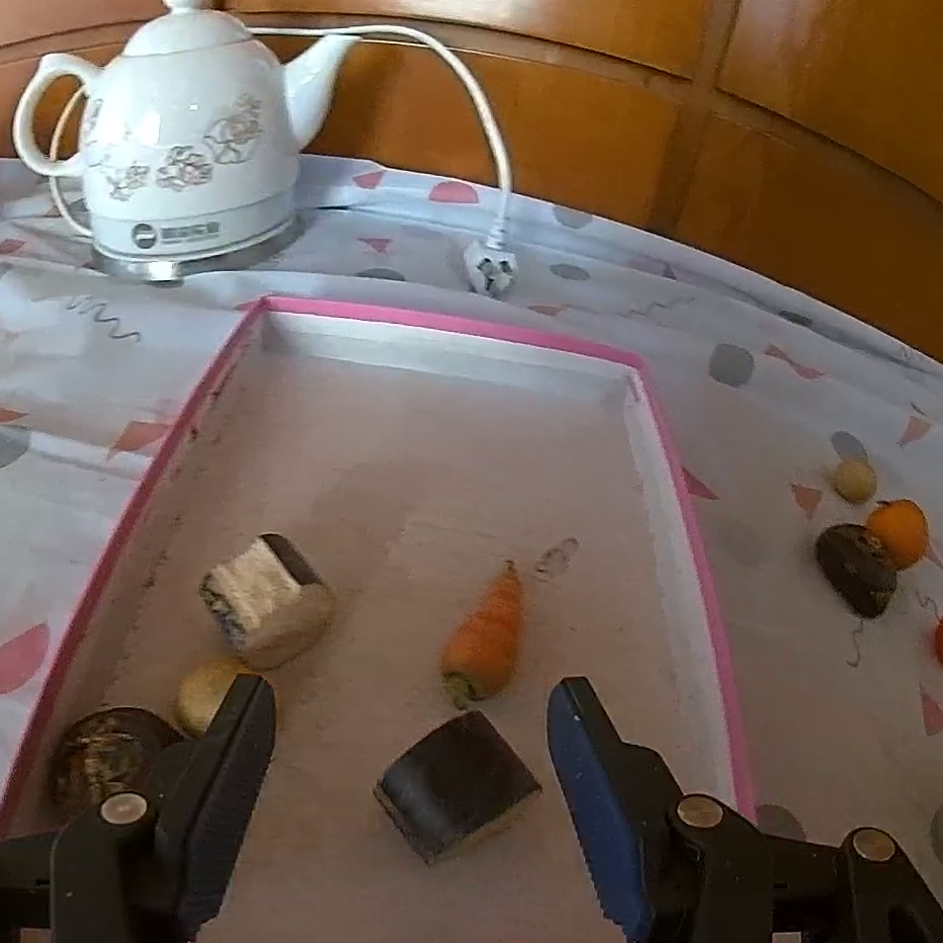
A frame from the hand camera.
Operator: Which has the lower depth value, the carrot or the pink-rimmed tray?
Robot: the carrot
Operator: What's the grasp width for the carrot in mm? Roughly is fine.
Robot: 21 millimetres
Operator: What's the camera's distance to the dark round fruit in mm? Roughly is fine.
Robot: 132 millimetres
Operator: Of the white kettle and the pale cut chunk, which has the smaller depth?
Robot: the pale cut chunk
